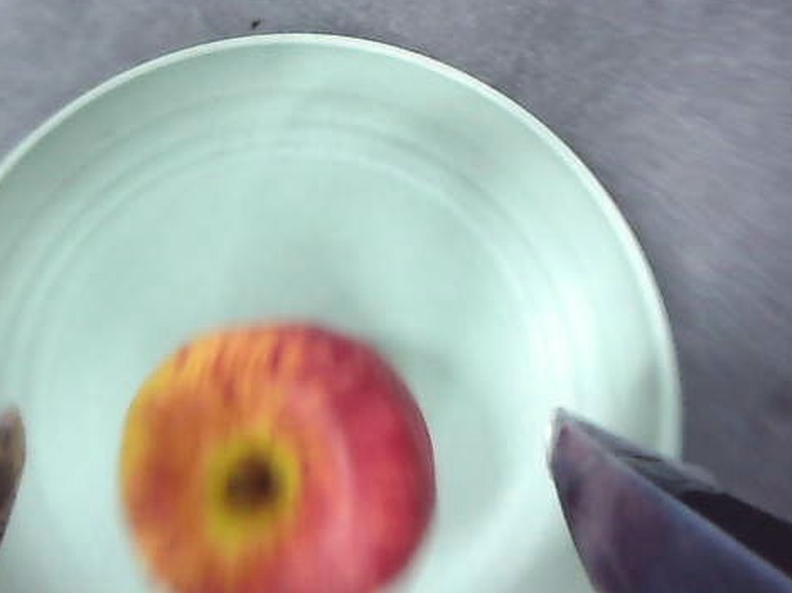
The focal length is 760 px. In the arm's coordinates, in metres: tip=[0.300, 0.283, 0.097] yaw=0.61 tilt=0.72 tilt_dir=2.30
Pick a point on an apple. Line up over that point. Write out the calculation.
Apple: pixel (280, 475)
Spot straight below the gripper: (297, 440)
Error right in the image ≈ -0.004 m
Error up in the image ≈ -0.006 m
Image right, in the arm's axes = (cos(yaw), sin(yaw)) = (cos(0.61), sin(0.61)) = (0.820, 0.573)
Image up, in the arm's axes = (-sin(yaw), cos(yaw)) = (-0.573, 0.820)
Move = error right × image right + error up × image up = -0.004 × (0.820, 0.573) + (-0.006) × (-0.573, 0.820) = (0.000, -0.007) m
Target = tip + move = (0.300, 0.283) + (0.000, -0.007) = (0.300, 0.276) m
Distance to move = √(0.000² + (-0.007)²) = 0.007 m
Lined up already (within 0.02 m)? 0.007 < 0.02, so yes
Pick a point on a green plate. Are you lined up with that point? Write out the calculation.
Green plate: pixel (342, 184)
Spot straight below the gripper: (297, 440)
Error right in the image ≈ 0.008 m
Error up in the image ≈ 0.085 m
Image right, in the arm's axes = (cos(yaw), sin(yaw)) = (cos(0.61), sin(0.61)) = (0.820, 0.573)
Image up, in the arm's axes = (-sin(yaw), cos(yaw)) = (-0.573, 0.820)
Move = error right × image right + error up × image up = 0.008 × (0.820, 0.573) + 0.085 × (-0.573, 0.820) = (-0.042, 0.074) m
Target = tip + move = (0.300, 0.283) + (-0.042, 0.074) = (0.258, 0.357) m
Distance to move = √((-0.042)² + 0.074²) = 0.085 m
Lined up (within 0.02 m)? 0.085 ≥ 0.02, so no
